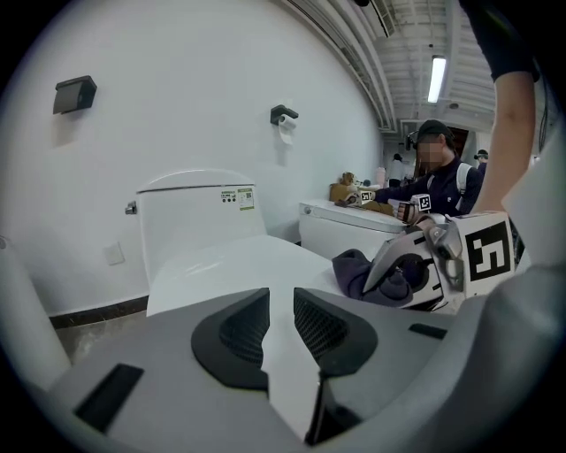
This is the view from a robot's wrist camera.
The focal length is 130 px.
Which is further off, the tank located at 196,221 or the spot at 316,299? tank located at 196,221
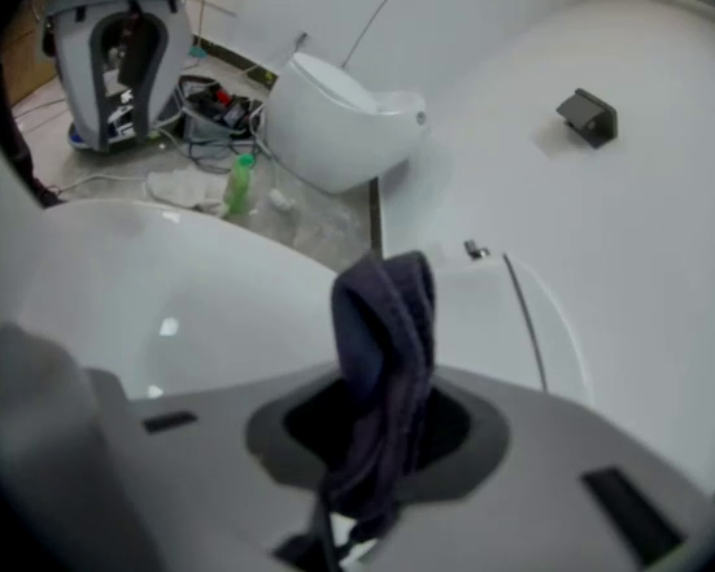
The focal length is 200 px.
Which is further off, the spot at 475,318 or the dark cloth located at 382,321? spot at 475,318
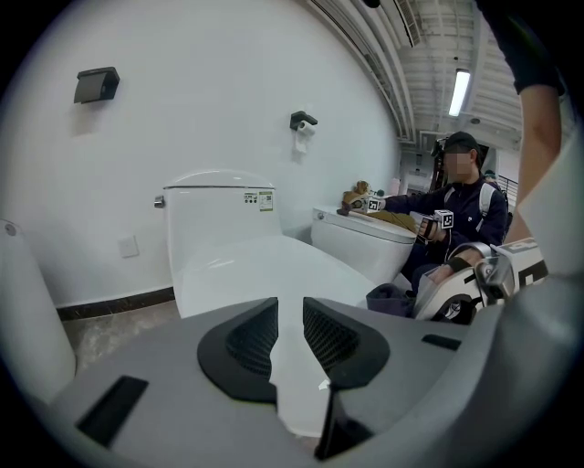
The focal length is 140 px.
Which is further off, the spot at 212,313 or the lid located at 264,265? lid located at 264,265
